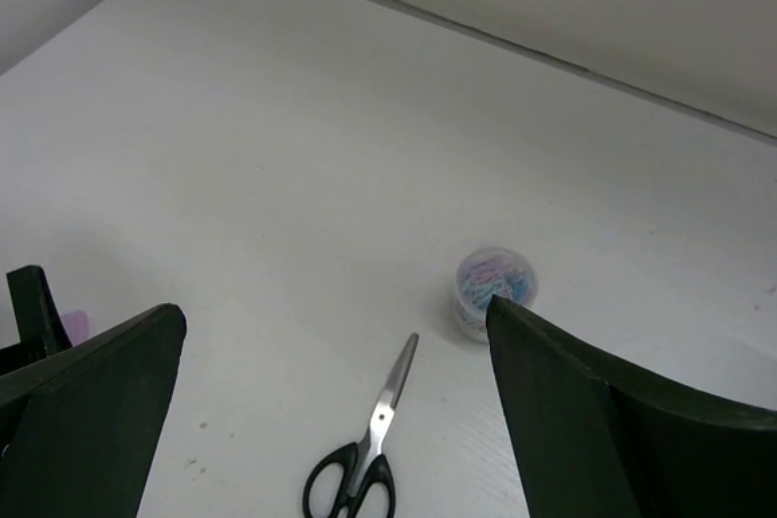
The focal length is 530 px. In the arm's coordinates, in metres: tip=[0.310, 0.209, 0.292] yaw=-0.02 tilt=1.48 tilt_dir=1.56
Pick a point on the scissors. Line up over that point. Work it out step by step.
Scissors: pixel (364, 462)
Where the gripper would land: (388, 487)
Error right in the picture ~ -0.016 m
Error up in the picture ~ 0.017 m
Picture right, in the arm's axes = (cos(yaw), sin(yaw)) = (cos(-0.02), sin(-0.02)) = (1.000, -0.020)
Picture up, in the arm's axes = (-sin(yaw), cos(yaw)) = (0.020, 1.000)
Move = error right * picture right + error up * picture up = -0.016 * (1.000, -0.020) + 0.017 * (0.020, 1.000) = (-0.016, 0.017) m
Goal = tip + move = (0.310, 0.209) + (-0.016, 0.017) = (0.294, 0.226) m
Length of the move = sqrt((-0.016)**2 + 0.017**2) = 0.023 m
Lined up before the move (within 0.02 m)? 0.023 >= 0.02, so no
